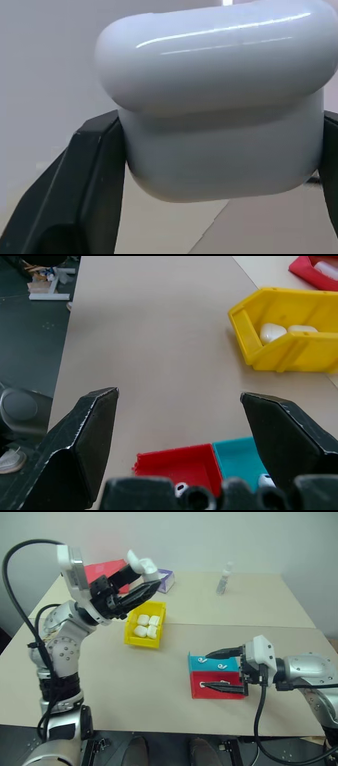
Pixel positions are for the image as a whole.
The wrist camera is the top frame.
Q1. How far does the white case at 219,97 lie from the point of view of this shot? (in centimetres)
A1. 7.6 cm

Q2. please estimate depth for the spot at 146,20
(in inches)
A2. 3.0 in

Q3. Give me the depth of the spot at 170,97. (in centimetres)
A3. 7.5 cm

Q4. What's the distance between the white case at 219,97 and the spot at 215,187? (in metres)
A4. 0.026 m

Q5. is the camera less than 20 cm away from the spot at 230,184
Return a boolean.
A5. True

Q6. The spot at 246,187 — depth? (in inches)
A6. 3.5 in

